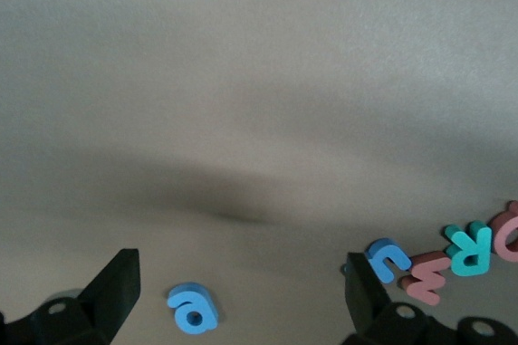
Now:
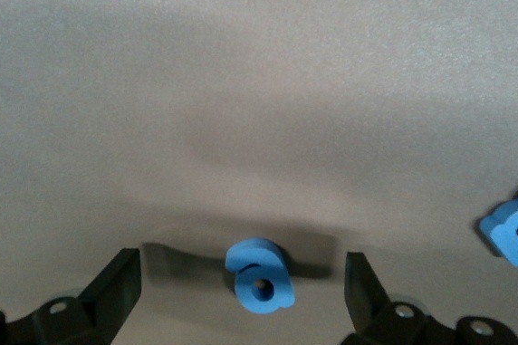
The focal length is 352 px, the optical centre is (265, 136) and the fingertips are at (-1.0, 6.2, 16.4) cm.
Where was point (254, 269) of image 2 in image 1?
[189, 305]
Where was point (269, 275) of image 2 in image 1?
[199, 309]
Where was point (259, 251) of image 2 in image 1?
[192, 293]
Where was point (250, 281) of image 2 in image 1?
[185, 313]
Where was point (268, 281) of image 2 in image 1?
[199, 313]
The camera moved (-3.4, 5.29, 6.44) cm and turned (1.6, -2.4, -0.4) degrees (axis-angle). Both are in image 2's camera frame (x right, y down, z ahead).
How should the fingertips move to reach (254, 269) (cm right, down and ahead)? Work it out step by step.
Match in image 1: (189, 305)
Lens distortion: small
With the camera's turn undone = (189, 305) rotated by (-1.6, 2.4, 0.4) degrees = (202, 315)
Disparity in x = 202 - 254 = -52 px
Pixels from centre = 202 - 265 = -63 px
Depth = (focal length × move right - pixels from centre × move ahead) / disparity = (352 × (-3.4) - (-63) × 6.44) / (-52) = (-1196.8 - (-405.72)) / (-52) = -791.08 / (-52) = 15.2 cm
Right of the camera = (x - centre x) × depth / focal length = (254 - 265) × 15.2 / 352 = -0.5 cm
Down from the camera = (y - centre y) × depth / focal length = (269 - 136) × 15.2 / 352 = 5.7 cm
From the fingertips = (right, down, depth) - fingertips = (-0.5, 5.7, 15.2) - (-1.0, 6.2, 16.4) = (0.5, -0.5, -1.2) cm
Between the fingers? yes
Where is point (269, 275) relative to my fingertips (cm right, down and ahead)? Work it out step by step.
Match in image 1: (199, 309)
Lens distortion: small
With the camera's turn undone = (199, 309) rotated by (-1.6, 2.4, 0.4) degrees = (212, 320)
Disparity in x = 212 - 269 = -57 px
Pixels from centre = 212 - 265 = -53 px
Depth = (focal length × move right - pixels from centre × move ahead) / disparity = (352 × (-3.4) - (-53) × 6.44) / (-57) = (-1196.8 - (-341.32)) / (-57) = -855.48 / (-57) = 15.0 cm
Right of the camera = (x - centre x) × depth / focal length = (269 - 265) × 15.0 / 352 = 0.2 cm
Down from the camera = (y - centre y) × depth / focal length = (275 - 136) × 15.0 / 352 = 5.9 cm
From the fingertips = (right, down, depth) - fingertips = (0.2, 5.9, 15.0) - (-1.0, 6.2, 16.4) = (1.2, -0.3, -1.4) cm
Between the fingers? yes
